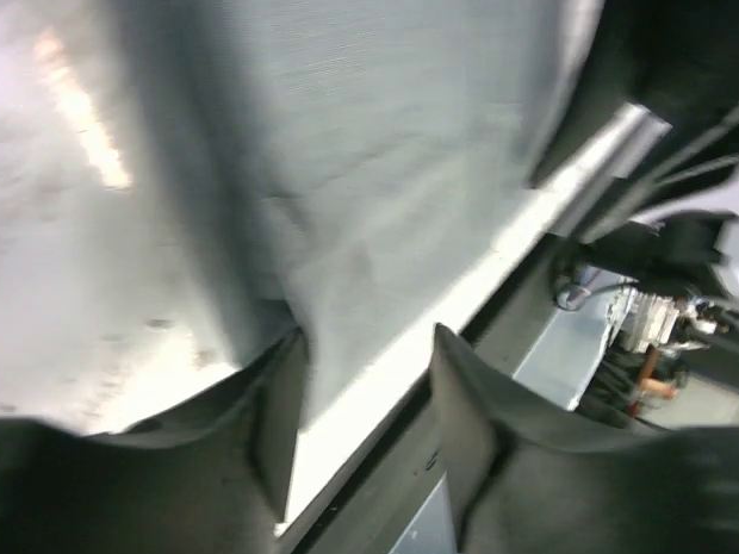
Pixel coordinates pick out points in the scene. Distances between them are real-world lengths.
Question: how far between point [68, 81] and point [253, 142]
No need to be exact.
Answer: 6cm

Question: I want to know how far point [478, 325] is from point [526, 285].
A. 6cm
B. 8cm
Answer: B

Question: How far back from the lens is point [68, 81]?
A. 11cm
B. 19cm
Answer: A

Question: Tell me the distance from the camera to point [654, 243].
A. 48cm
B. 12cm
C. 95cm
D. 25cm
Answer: A

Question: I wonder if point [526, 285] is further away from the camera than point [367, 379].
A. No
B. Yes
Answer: B

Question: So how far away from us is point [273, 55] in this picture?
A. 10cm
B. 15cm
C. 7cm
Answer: B

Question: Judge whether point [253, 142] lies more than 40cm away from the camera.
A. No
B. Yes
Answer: A

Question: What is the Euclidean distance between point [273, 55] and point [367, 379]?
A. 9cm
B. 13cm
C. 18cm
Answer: C

